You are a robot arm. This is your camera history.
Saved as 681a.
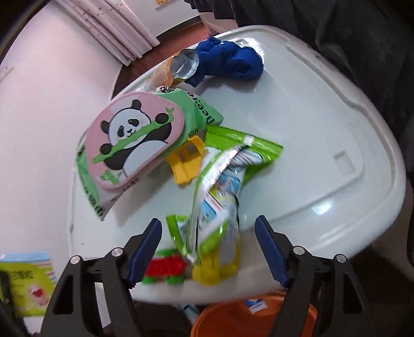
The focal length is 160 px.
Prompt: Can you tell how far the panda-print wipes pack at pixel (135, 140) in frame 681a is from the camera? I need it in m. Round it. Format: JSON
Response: {"result_m": 0.13}

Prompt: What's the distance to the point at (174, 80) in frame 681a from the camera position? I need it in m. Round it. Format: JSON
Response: {"result_m": 0.15}

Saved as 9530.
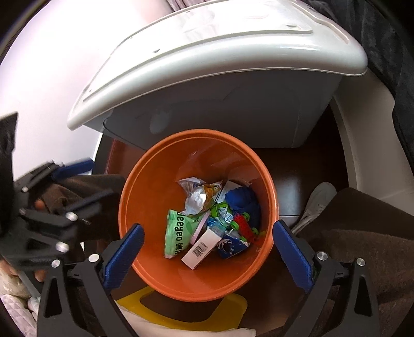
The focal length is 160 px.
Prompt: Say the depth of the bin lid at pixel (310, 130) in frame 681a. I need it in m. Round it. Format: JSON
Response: {"result_m": 0.14}

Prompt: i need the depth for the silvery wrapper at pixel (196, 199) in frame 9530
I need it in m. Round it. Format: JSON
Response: {"result_m": 0.29}

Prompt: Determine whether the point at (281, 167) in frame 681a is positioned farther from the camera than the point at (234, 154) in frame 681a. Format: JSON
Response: {"result": true}

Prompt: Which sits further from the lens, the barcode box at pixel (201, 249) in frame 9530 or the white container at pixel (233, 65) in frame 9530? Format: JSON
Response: {"result": "barcode box"}

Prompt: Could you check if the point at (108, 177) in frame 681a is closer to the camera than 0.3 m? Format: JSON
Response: {"result": true}

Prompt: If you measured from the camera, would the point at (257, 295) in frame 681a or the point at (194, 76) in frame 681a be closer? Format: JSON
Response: {"result": "point at (257, 295) in frame 681a"}

